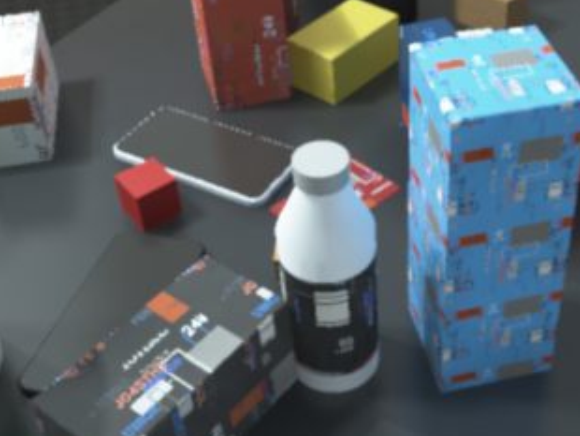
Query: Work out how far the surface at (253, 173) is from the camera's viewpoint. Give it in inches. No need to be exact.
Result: 29
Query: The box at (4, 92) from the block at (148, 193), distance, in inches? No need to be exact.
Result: 6
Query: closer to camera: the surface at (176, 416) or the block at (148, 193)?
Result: surface at (176, 416)
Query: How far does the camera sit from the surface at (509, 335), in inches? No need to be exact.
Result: 21
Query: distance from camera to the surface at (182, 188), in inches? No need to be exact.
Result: 29
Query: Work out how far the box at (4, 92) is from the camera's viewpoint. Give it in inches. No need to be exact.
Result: 28
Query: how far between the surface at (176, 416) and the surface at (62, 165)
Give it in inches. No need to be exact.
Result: 13
